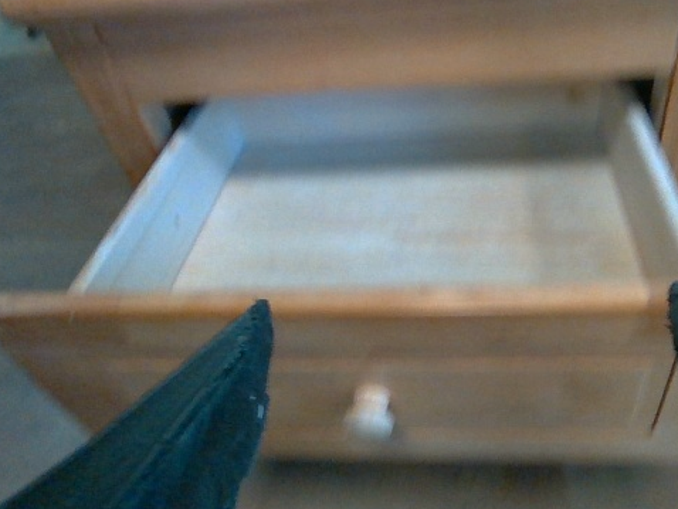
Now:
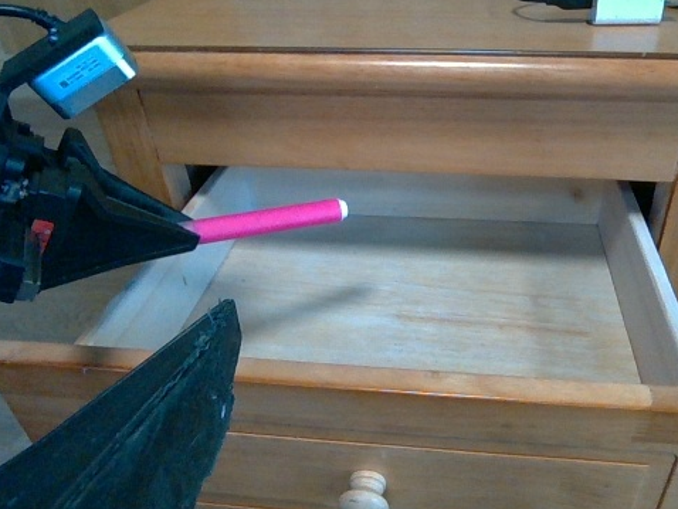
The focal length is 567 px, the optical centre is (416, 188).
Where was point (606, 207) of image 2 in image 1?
[604, 104]
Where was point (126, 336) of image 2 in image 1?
[122, 278]
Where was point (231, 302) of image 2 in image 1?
on the gripper
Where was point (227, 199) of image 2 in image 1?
[212, 134]
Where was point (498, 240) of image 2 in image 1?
[495, 150]
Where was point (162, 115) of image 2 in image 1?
[125, 51]
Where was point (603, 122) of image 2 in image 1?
[593, 12]
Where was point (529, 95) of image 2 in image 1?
out of view
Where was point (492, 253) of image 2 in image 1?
[489, 164]
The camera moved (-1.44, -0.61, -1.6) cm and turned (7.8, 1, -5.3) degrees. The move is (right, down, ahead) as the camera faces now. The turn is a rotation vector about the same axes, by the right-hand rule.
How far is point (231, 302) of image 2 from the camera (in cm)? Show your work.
Same point in image 1: it moves with the camera, so can't triangulate
Depth by eye ≈ 10.2 cm
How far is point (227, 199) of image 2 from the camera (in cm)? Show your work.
Same point in image 1: (212, 134)
Lens distortion: small
Corrected for the turn = (212, 134) rotated by (-7.8, -1, 5.3) degrees = (204, 192)
Disparity in x = 204 − 227 = -23 px
Pixels from centre = 204 − 416 = -212 px
Depth = (focal length × move right − pixels from centre × move ahead) / disparity = (567 × (-1.44) − (-212) × (-1.6)) / (-23) = (-816.48 − 339.2) / (-23) = -1155.68 / (-23) = 50.2 cm
